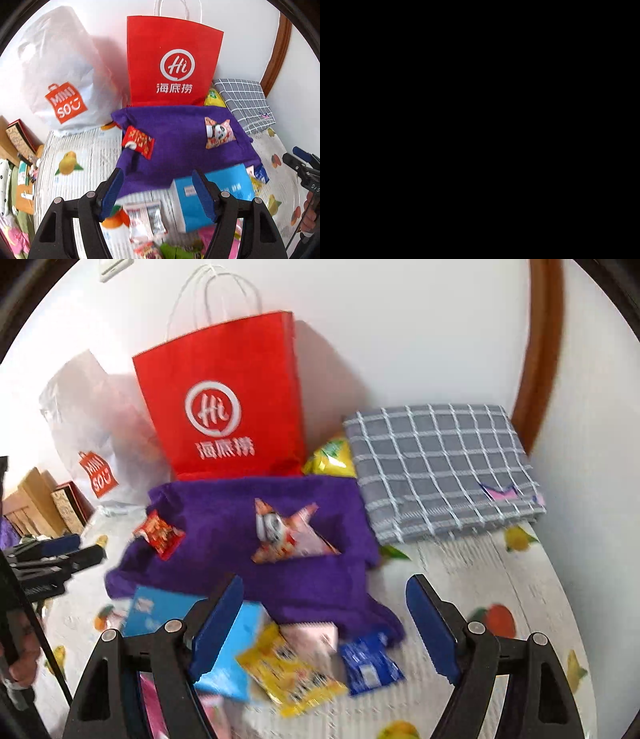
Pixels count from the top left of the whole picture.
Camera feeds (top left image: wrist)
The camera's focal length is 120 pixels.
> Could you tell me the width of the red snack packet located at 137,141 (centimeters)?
4.3
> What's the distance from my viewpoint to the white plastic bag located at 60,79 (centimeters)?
16.1
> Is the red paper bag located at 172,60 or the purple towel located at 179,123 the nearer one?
red paper bag
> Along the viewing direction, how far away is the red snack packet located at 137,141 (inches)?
9.8
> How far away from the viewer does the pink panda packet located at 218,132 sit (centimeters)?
27.4
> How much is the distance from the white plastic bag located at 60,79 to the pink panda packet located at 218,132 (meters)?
0.371
